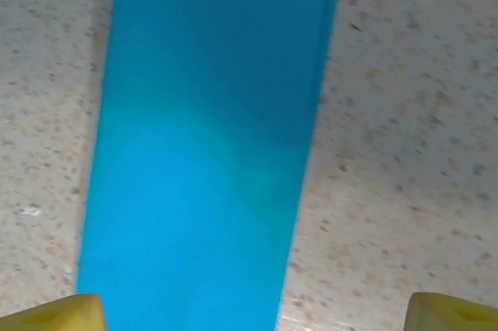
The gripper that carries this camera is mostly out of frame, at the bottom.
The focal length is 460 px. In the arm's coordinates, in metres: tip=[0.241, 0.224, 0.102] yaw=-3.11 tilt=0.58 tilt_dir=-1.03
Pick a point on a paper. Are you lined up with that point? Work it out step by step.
Paper: pixel (211, 143)
Going straight down, the gripper lands at: (324, 243)
Offset right in the image ≈ -0.047 m
Offset up in the image ≈ 0.040 m
Image right, in the arm's axes = (cos(yaw), sin(yaw)) = (cos(-3.11), sin(-3.11)) = (-1.000, -0.032)
Image up, in the arm's axes = (-sin(yaw), cos(yaw)) = (0.032, -1.000)
Move = offset right · image right + offset up · image up = -0.047 · (-1.000, -0.032) + 0.040 · (0.032, -1.000) = (0.048, -0.038) m
Target = tip + move = (0.241, 0.224) + (0.048, -0.038) = (0.289, 0.186) m
Length of the move = √(0.048² + (-0.038)²) = 0.061 m
Lined up (within 0.02 m)? 0.061 ≥ 0.02, so no
